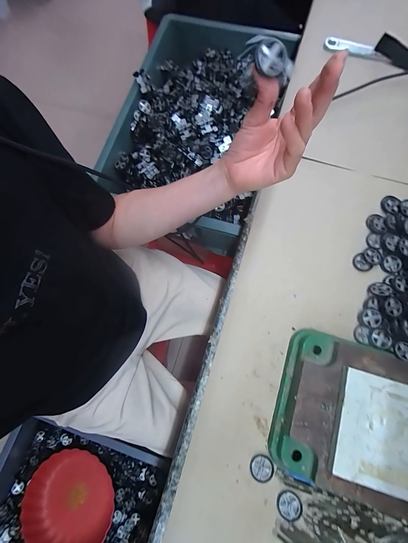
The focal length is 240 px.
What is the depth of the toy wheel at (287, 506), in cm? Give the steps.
Opposite edges: (289, 490), (289, 522)
Real size ~ 3.7 cm
Size in pixels = 522 - 490 = 32 px
Distance = focal length * real size / size in pixels = 240 * 3.7 / 32 = 27.8 cm
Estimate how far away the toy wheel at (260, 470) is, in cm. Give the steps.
Opposite edges: (261, 454), (261, 483)
Real size ~ 3.5 cm
Size in pixels = 483 - 454 = 29 px
Distance = focal length * real size / size in pixels = 240 * 3.5 / 29 = 29.0 cm
